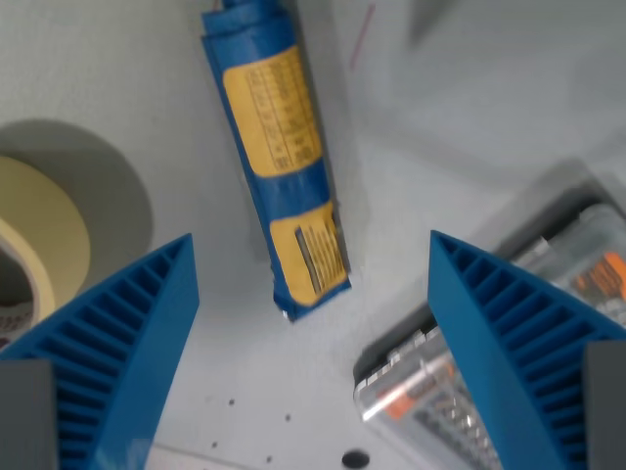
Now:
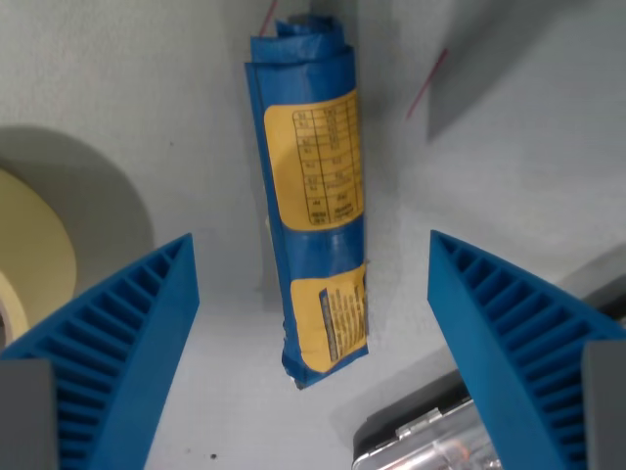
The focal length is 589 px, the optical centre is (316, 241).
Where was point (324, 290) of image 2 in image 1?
[298, 227]
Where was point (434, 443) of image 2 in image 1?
[422, 363]
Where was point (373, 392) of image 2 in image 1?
[363, 325]
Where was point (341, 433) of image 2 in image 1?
[340, 367]
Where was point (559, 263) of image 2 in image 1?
[509, 184]
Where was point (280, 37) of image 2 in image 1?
[225, 9]
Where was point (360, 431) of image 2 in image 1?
[357, 364]
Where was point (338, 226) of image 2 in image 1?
[301, 168]
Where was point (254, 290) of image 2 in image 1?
[244, 242]
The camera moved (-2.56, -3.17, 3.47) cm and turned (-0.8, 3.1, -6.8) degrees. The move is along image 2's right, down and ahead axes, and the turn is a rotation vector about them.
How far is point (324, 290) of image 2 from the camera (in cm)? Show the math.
Same point in image 1: (298, 227)
Lens distortion: small
Without the rotation = (298, 227) rotated by (0.8, -3.1, 6.8) degrees = (268, 215)
Disparity in y = 215 − 290 = -75 px
Pixels from centre = 215 − 241 = -26 px
Depth = (focal length × move down − pixels from centre × move ahead) ÷ disparity = (589 × (-3.17) − (-26) × 3.47) ÷ (-75) = (-1867.13 − (-90.22)) ÷ (-75) = -1776.91 ÷ (-75) = 23.7 cm
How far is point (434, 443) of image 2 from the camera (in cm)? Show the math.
Same point in image 1: (422, 363)
Lens distortion: small
Without the rotation = (422, 363) rotated by (0.8, -3.1, 6.8) degrees = (375, 363)
Disparity in y = 363 − 443 = -80 px
Pixels from centre = 363 − 241 = 122 px
Depth = (focal length × move down − pixels from centre × move ahead) ÷ disparity = (589 × (-3.17) − 122 × 3.47) ÷ (-80) = (-1867.13 − 423.34) ÷ (-80) = -2290.47 ÷ (-80) = 28.6 cm
